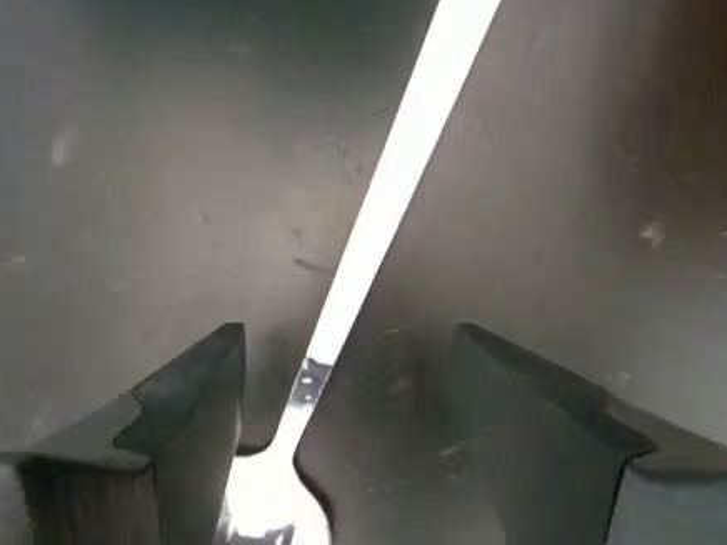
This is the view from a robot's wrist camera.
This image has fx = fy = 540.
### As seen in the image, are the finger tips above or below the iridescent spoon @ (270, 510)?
above

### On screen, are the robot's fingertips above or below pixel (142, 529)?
above

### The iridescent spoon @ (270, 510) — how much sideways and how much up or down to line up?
left 0.6 inches, then down 2.0 inches

